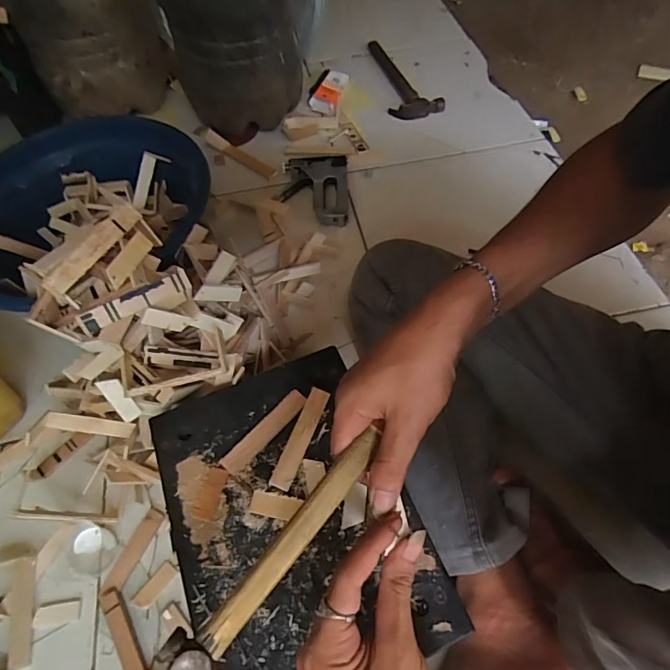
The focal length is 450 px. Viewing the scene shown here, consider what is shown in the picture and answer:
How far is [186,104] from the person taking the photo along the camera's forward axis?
2.843 ft

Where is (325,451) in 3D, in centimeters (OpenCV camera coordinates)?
(-0.9, 11.0, 41.9)

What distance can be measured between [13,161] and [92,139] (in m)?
0.114

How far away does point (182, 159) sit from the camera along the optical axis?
676mm

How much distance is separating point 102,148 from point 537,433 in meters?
0.729

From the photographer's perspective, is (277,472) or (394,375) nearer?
(394,375)

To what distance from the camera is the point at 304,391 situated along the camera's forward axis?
0.454 metres

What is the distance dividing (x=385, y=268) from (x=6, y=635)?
0.564 m

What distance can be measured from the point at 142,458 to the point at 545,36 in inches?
66.31

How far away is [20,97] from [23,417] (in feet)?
1.891

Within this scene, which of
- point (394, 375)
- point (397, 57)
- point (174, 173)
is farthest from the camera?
point (397, 57)

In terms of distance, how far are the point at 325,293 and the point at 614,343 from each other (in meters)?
0.373

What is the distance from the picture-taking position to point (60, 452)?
22.03 inches

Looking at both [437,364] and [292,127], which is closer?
[437,364]

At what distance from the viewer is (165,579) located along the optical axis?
1.585 ft

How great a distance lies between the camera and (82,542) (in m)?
0.503

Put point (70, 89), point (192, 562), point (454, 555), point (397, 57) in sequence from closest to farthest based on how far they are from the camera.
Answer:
point (192, 562) → point (454, 555) → point (70, 89) → point (397, 57)

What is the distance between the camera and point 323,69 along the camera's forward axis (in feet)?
3.114

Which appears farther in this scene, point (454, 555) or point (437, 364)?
point (454, 555)

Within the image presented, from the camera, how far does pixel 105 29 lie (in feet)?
2.433

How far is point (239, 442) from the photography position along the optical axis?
417 mm

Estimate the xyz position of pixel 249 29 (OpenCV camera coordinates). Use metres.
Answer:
(-0.129, -0.460, 0.673)

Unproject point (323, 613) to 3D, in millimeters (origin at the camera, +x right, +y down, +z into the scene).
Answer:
(-7, 163, 261)
